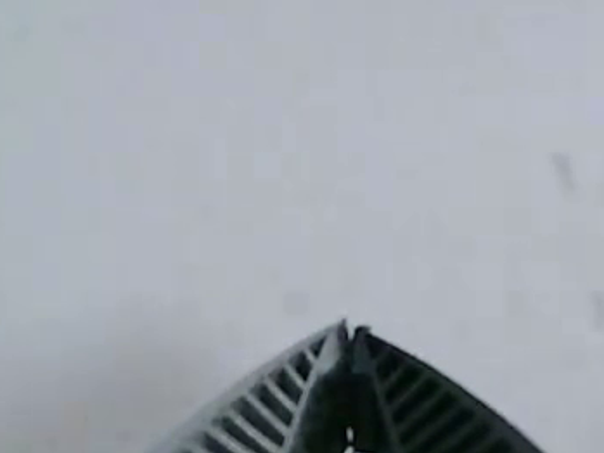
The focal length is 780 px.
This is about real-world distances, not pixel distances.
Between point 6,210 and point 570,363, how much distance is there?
16.2cm

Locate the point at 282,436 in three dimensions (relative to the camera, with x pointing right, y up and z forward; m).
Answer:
(-0.002, -0.027, 0.103)

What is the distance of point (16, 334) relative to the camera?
0.217 metres

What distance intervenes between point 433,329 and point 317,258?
1.46 inches

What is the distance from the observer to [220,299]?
0.212 m

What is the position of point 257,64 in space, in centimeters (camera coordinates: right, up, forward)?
(-1.4, 5.0, 24.4)

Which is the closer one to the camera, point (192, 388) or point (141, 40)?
point (192, 388)

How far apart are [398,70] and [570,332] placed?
3.69 inches

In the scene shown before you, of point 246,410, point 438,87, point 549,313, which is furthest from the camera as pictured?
point 438,87

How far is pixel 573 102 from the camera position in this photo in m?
0.219

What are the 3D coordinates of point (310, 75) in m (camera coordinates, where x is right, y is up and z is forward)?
(0.003, 0.046, 0.239)

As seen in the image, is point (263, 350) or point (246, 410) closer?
point (246, 410)

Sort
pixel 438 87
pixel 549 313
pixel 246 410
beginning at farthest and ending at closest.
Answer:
pixel 438 87
pixel 549 313
pixel 246 410

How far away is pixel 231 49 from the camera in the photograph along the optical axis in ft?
0.814

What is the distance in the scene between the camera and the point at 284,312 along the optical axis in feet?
0.679

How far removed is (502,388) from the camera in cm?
18.9

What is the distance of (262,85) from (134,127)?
40 mm

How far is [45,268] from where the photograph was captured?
22.5 cm

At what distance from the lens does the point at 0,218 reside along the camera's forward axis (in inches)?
9.22

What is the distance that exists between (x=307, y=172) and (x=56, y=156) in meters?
0.075

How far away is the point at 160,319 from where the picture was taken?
21.2cm

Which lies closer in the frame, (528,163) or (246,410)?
(246,410)
